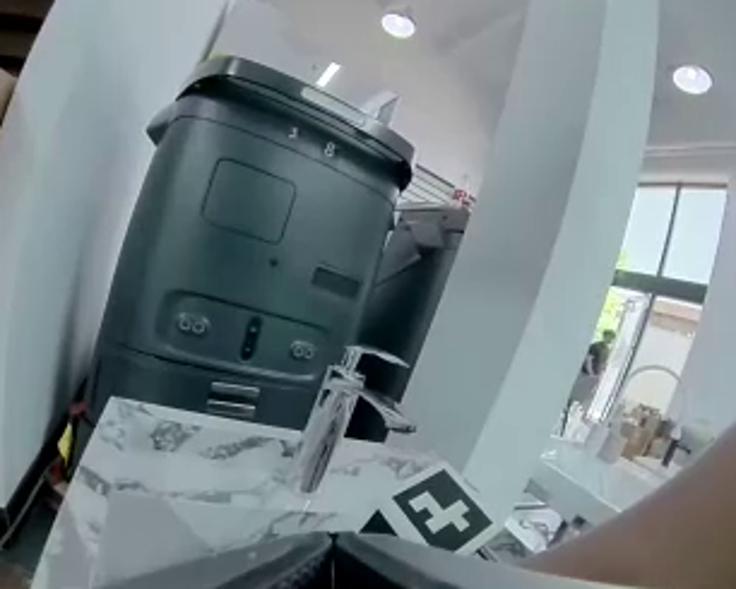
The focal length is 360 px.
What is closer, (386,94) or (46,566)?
(46,566)

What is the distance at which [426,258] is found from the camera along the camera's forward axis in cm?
107.5

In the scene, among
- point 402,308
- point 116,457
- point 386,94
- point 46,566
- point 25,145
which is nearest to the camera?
point 46,566

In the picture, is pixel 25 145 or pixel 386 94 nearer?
pixel 25 145

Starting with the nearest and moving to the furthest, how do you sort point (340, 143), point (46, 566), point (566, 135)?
point (46, 566) < point (566, 135) < point (340, 143)

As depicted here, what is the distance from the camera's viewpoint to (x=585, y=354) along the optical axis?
2.120 ft

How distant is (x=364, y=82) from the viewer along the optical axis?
4931mm

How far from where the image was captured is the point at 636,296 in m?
4.987

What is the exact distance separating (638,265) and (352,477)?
6270 mm

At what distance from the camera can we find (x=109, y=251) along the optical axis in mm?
950

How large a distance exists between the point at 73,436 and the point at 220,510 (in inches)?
22.53

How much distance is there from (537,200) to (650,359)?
18.218ft

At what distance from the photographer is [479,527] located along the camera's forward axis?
0.649 feet

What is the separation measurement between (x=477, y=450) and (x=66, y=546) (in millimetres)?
573

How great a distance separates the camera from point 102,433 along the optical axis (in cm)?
25.0

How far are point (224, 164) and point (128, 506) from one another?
56.7cm

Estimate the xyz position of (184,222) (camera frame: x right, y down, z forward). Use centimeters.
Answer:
(-32.2, -13.7, 60.2)

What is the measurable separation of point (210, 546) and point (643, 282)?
639.1cm

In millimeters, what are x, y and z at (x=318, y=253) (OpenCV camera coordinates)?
(-97, -83, 726)

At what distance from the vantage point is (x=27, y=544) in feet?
1.416

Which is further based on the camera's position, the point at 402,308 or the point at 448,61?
the point at 448,61

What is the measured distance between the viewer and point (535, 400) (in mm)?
603

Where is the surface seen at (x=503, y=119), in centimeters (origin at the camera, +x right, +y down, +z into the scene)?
(29.8, -38.9, 76.8)
